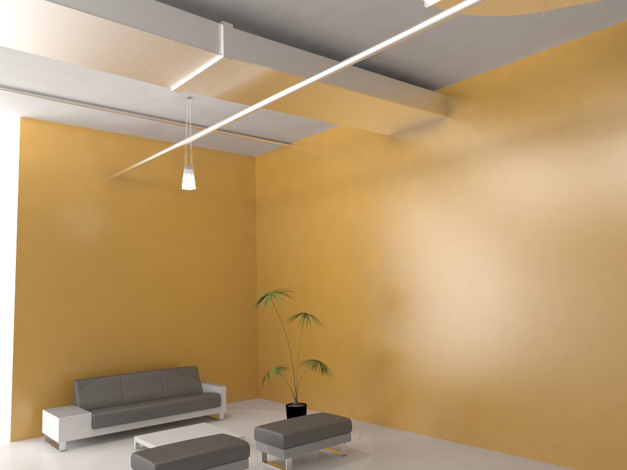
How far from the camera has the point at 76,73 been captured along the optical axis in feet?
20.7

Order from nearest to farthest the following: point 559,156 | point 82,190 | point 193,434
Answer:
point 559,156 → point 193,434 → point 82,190

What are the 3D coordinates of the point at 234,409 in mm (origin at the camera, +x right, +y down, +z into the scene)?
(-1308, 2884, 8957)

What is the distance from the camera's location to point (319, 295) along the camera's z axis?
345 inches

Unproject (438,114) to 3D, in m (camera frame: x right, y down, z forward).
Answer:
(1.59, -1.53, 6.91)

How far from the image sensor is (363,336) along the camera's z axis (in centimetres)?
797

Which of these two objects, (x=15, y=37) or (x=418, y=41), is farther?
(x=418, y=41)

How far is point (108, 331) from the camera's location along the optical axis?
8.26 metres

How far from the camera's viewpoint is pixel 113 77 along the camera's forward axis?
647cm

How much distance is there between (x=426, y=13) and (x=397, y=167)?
2717 millimetres

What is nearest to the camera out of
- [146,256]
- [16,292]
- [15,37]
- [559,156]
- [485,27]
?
[15,37]

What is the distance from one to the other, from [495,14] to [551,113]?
6.36 ft

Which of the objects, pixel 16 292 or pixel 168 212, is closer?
pixel 16 292

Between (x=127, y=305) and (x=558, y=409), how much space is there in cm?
620

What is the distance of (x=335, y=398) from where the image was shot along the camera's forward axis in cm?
837

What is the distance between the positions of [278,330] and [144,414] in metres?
2.84

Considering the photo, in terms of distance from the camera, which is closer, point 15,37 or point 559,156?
point 15,37

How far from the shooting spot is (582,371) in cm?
558

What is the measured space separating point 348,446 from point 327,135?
4723 mm

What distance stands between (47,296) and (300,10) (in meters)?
5.44

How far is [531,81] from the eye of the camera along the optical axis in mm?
6168

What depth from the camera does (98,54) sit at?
4778 millimetres

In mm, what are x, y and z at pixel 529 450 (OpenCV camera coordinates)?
(2374, 2374, 5973)
